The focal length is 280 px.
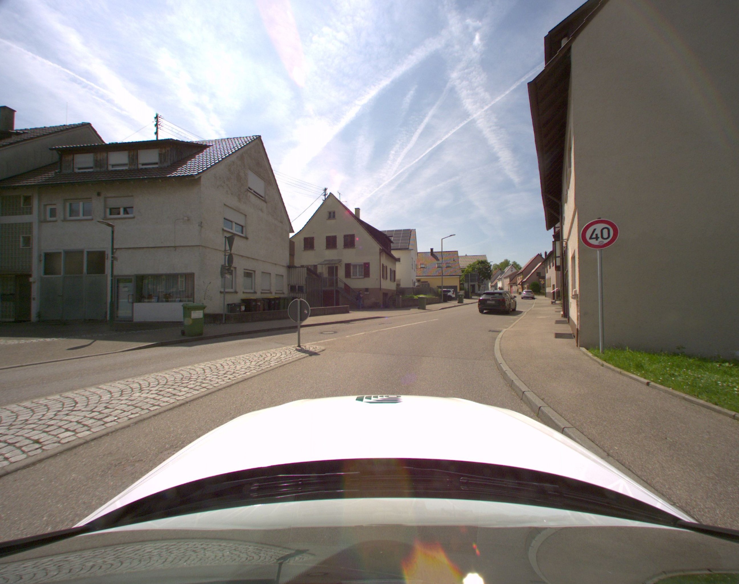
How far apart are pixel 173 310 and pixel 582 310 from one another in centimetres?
1477

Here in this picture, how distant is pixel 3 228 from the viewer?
13.4m

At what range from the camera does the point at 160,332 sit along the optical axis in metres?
9.58

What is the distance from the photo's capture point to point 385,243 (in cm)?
2787

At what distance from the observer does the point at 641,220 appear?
18.6 ft

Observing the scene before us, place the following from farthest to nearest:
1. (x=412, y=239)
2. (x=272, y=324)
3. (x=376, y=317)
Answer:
(x=412, y=239) → (x=376, y=317) → (x=272, y=324)

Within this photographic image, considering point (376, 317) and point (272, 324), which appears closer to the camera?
point (272, 324)

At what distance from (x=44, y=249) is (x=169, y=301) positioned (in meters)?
6.61

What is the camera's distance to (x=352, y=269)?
25.2 metres

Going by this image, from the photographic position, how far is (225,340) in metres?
8.73

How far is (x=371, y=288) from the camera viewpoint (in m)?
24.7

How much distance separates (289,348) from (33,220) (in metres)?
16.2

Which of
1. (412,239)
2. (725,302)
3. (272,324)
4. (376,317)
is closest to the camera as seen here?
(725,302)

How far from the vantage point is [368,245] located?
81.3 feet

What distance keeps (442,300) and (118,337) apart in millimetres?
28757

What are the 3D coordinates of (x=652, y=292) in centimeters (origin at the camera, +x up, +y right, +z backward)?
(-5, 571, -569)

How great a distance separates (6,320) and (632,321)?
79.6ft

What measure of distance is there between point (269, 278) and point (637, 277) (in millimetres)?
17746

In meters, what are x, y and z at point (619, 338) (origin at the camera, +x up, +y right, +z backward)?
(-1.01, 5.27, -5.95)

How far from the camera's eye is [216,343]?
8.22m

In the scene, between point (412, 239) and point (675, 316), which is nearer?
point (675, 316)

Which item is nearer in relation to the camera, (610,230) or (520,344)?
(610,230)

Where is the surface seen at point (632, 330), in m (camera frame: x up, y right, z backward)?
(-0.83, 5.45, -5.85)
